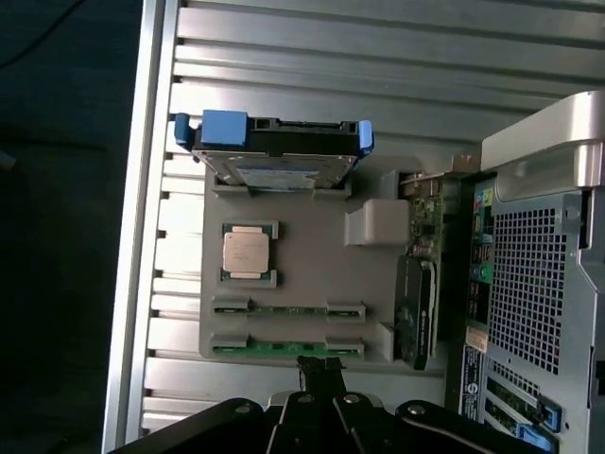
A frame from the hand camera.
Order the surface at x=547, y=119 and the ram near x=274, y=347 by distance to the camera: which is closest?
The surface at x=547, y=119.
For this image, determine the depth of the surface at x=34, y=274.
121.7 cm.
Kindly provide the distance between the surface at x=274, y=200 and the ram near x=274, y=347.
14.2 cm.
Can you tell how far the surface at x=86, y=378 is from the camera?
120.0 cm.
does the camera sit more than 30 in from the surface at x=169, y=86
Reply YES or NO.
NO.
